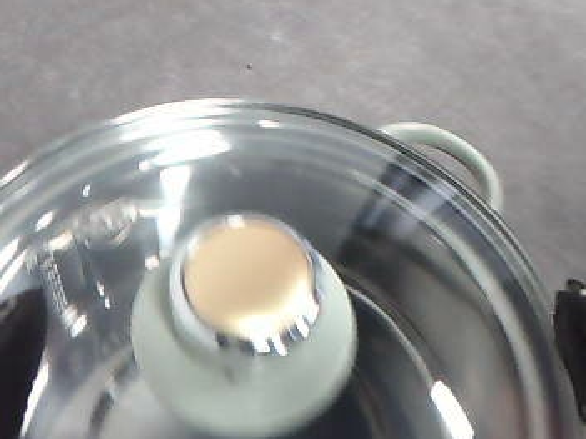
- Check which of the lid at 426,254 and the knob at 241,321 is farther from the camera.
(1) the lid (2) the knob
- (1)
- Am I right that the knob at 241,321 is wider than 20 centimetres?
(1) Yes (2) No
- (2)
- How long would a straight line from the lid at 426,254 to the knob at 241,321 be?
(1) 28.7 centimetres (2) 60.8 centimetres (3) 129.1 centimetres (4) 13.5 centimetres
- (4)
